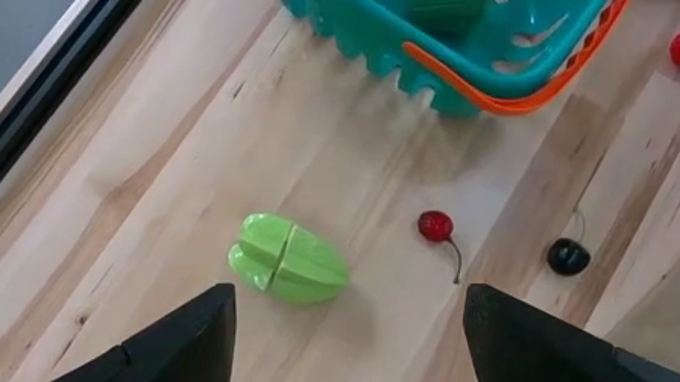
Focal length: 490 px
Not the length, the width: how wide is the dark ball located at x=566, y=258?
0.025 metres
